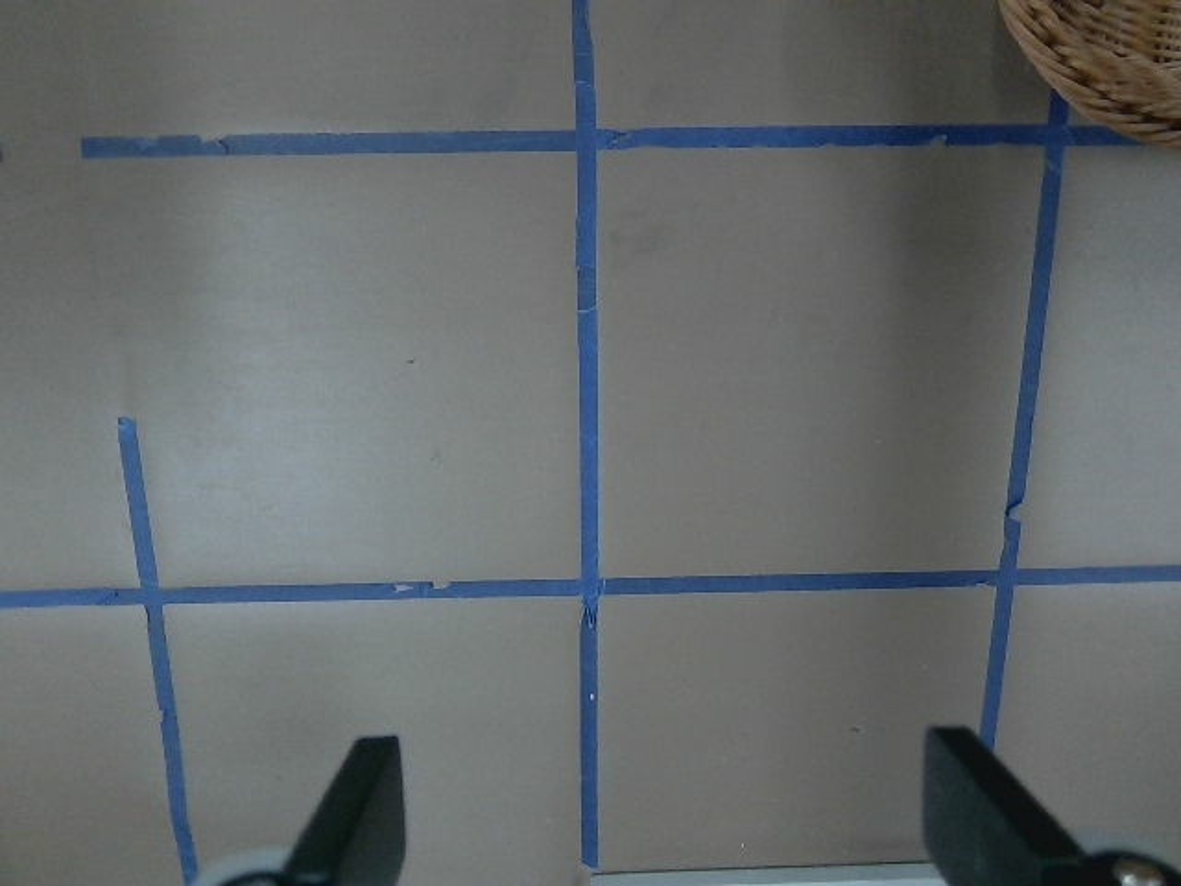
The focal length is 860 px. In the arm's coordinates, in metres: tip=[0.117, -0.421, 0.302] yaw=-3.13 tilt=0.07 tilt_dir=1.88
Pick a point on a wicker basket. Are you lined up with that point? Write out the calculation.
Wicker basket: at (1104, 35)
Spot straight below the gripper: (606, 451)
Gap right in the image ≈ 0.239 m
Gap up in the image ≈ 0.199 m
Image right, in the arm's axes = (cos(yaw), sin(yaw)) = (cos(-3.13), sin(-3.13)) = (-1.000, -0.012)
Image up, in the arm's axes = (-sin(yaw), cos(yaw)) = (0.012, -1.000)
Move = gap right × image right + gap up × image up = 0.239 × (-1.000, -0.012) + 0.199 × (0.012, -1.000) = (-0.237, -0.202) m
New position = tip + move = (0.117, -0.421) + (-0.237, -0.202) = (-0.120, -0.623) m
Length of the move = √((-0.237)² + (-0.202)²) = 0.311 m
Lined up (within 0.02 m)? 0.311 ≥ 0.02, so no
